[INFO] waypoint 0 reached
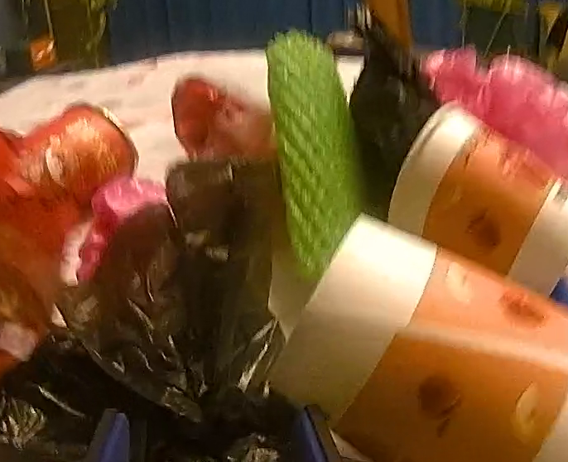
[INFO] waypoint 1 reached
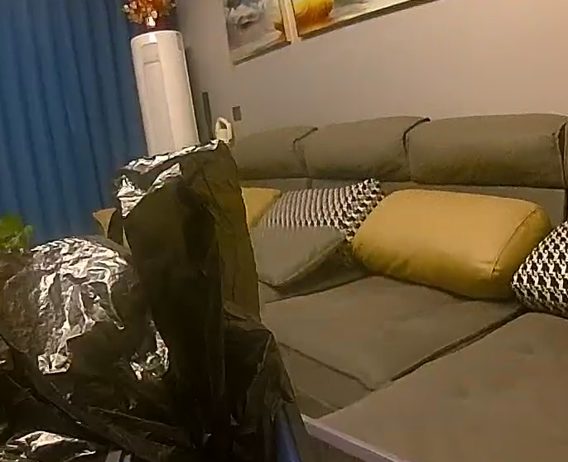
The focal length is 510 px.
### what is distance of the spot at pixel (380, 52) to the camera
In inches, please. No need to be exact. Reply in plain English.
Roughly 84 inches.

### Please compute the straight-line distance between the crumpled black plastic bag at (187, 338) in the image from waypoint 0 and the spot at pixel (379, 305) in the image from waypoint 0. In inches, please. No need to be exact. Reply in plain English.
About 2 inches apart.

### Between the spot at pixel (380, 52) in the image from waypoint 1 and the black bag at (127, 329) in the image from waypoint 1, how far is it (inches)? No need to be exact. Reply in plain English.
Somewhere around 88 inches.

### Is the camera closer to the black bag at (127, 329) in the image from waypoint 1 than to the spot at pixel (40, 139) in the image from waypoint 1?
Yes.

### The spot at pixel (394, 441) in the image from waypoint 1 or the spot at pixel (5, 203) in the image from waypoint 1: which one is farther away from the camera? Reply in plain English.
The spot at pixel (5, 203) in the image from waypoint 1 is the farther one.

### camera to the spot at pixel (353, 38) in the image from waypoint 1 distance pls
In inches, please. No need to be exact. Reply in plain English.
Somewhere near 88 inches.

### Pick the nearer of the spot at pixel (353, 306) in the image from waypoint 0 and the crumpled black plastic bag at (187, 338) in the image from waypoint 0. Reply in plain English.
The spot at pixel (353, 306) in the image from waypoint 0 is closest.

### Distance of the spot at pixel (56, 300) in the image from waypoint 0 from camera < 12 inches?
Yes.

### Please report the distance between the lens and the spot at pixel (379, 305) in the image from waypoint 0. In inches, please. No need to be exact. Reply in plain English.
The depth is 4 inches.

